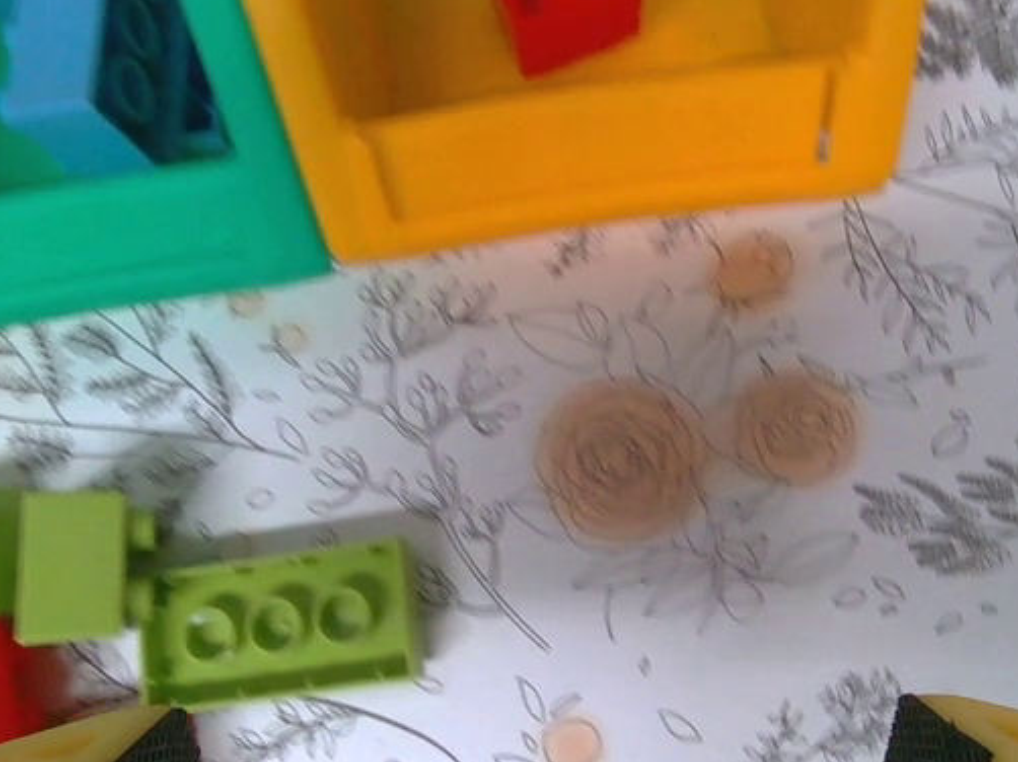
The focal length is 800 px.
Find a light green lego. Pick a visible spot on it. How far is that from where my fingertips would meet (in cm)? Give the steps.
Where the fingertips would meet: at (543, 738), depth ≈ 9.3 cm
Light green lego: at (78, 590), depth ≈ 16.5 cm
Forward = object depth - fingertip depth = 16.5 - 9.3 = 7.2 cm
Right of the fingertips ≈ -9.7 cm
Down from the fingertips ≈ -0.3 cm
Straight-line distance = √(forward² + right² + down²) = √(7.2² + (-9.7)² + (-0.3)²) = 12.1 cm
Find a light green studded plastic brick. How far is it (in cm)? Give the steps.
Position in the image: (327, 619)
Edge pixels: (143, 646), (416, 607)
Size in the image = √((416 - 143)² + (646 - 607)²) = 276 px
True size ≈ 6.5 cm
Depth = focal length × true size / size in the image = 800 × 6.5 / 276 = 18.8 cm
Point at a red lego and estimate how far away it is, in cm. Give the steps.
Position in the image: (570, 3)
Edge pixels: (501, 14), (639, 14)
Size in the image = 639 - 501 = 138 px
True size ≈ 3.5 cm
Depth = focal length × true size / size in the image = 800 × 3.5 / 138 = 20.3 cm
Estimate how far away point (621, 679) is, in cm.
17.8
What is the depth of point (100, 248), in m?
0.171
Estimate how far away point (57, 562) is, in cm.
16.5
